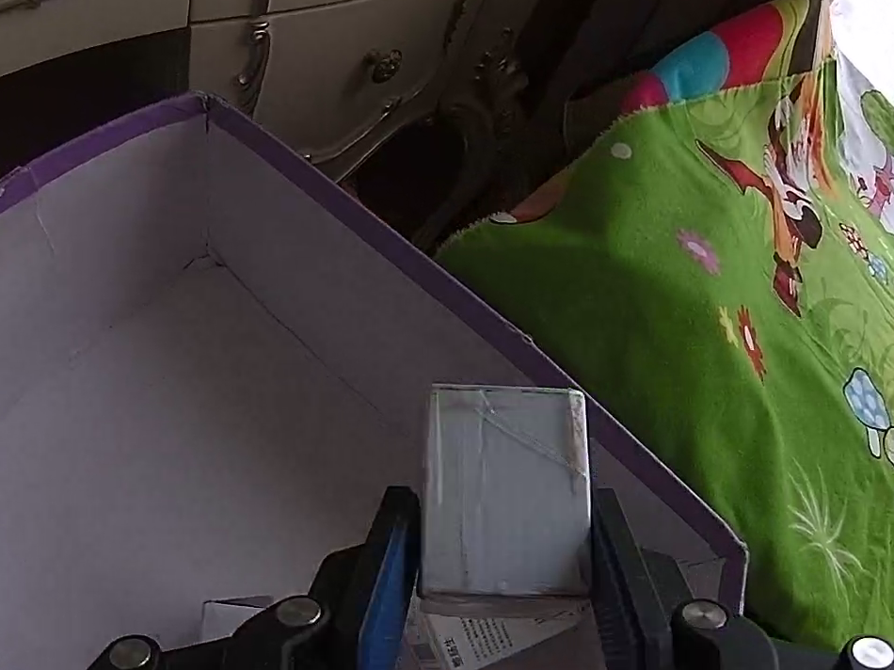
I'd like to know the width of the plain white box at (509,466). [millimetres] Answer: 31 millimetres
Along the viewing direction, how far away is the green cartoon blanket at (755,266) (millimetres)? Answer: 285 millimetres
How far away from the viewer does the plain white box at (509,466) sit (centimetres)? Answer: 11.0 centimetres
